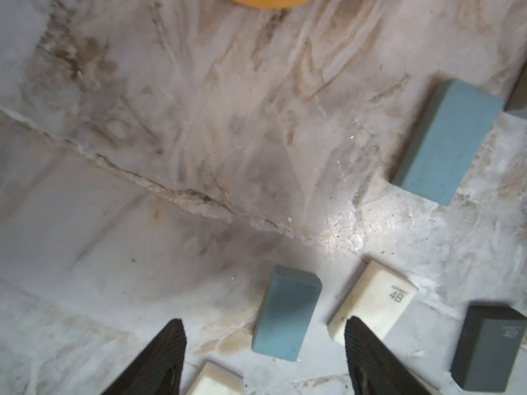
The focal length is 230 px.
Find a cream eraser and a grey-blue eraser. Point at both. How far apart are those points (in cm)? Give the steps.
Cream eraser: at (382, 294), depth: about 11.1 cm
Grey-blue eraser: at (462, 111), depth: about 9.3 cm
Offset across the image: about 7.9 cm
Depth offset = 11.1 - 9.3 = 1.8 cm
Total distance = sqrt(offset across the image^2 + depth offset^2) = sqrt(7.9^2 + 1.8^2) = 8.1 cm
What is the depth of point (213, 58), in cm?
9.5
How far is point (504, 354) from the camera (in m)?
0.120
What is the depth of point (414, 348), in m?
0.130
